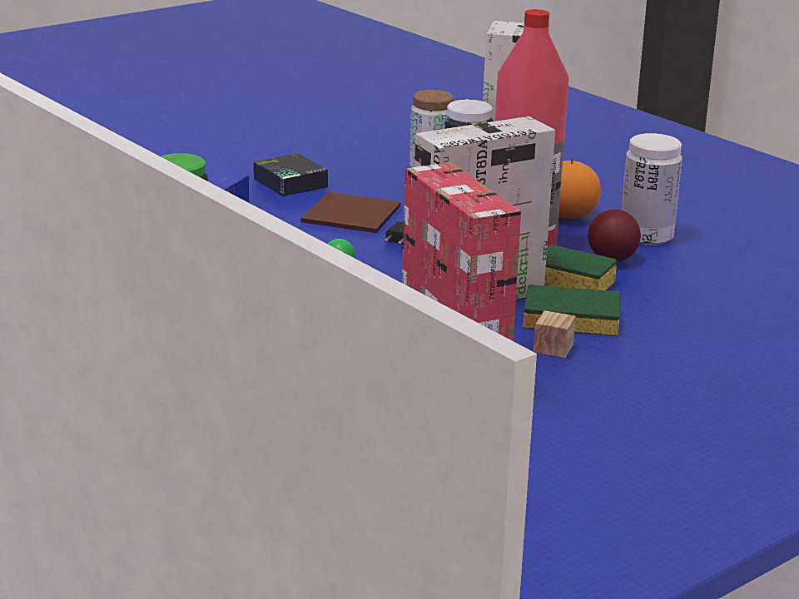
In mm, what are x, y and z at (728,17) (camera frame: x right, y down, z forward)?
(1009, -863, 4714)

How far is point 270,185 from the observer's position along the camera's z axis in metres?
2.163

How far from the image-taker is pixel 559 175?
192.6 centimetres

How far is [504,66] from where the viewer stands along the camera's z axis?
1879 millimetres

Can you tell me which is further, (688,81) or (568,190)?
(688,81)

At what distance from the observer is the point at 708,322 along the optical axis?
5.912 feet

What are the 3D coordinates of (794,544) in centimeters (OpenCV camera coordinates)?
(36.0, 22.4, 140.3)

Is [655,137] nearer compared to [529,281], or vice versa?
[529,281]

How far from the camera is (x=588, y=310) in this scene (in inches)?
69.36

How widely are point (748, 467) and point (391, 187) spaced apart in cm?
83.3

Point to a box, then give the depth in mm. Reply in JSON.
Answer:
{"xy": [290, 174], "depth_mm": 2144}

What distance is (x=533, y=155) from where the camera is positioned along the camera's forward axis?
1.774 meters

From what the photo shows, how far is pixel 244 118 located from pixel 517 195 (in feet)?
2.589

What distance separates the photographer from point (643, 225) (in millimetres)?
1996

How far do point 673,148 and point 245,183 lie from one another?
577mm

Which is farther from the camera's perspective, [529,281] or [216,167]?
[216,167]

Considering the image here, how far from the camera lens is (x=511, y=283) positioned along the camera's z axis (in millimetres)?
1584

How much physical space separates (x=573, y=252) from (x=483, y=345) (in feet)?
2.797

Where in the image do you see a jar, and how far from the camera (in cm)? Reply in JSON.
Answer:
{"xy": [652, 185], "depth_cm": 197.2}
